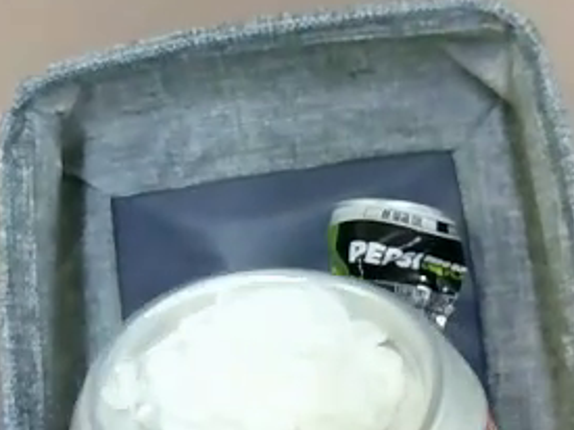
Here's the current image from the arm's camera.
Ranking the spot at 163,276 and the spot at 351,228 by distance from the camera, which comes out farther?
the spot at 163,276

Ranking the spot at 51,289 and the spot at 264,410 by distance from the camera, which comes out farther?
the spot at 51,289

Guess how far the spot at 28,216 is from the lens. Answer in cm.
29.1 cm

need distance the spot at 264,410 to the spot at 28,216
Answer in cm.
22.3 cm

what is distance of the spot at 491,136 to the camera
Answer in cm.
33.4 cm

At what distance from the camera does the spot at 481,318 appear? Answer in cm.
33.2 cm

